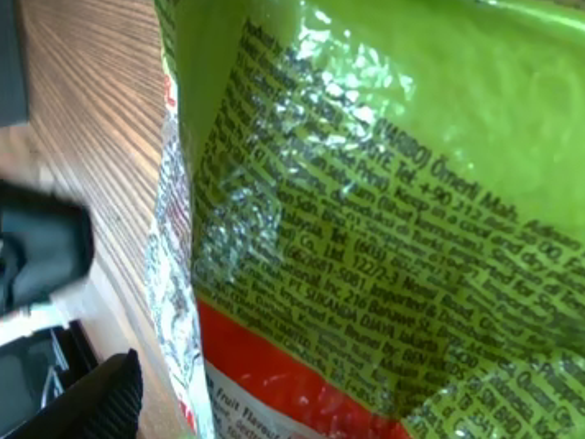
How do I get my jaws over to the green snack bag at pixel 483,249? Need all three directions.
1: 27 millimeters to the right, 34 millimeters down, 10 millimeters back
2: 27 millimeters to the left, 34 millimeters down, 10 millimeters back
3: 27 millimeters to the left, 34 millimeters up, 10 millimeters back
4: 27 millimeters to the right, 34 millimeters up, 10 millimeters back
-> 4
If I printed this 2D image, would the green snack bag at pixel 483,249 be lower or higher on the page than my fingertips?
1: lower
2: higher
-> 2
